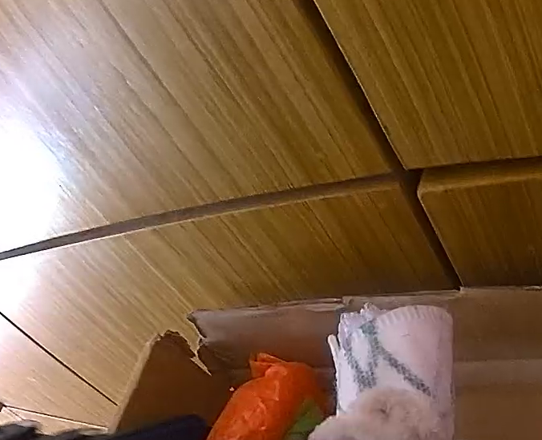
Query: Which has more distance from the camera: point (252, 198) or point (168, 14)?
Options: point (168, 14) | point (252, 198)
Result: point (252, 198)
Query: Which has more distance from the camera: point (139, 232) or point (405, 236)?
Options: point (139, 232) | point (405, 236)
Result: point (139, 232)
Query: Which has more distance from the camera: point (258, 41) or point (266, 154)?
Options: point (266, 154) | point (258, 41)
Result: point (266, 154)
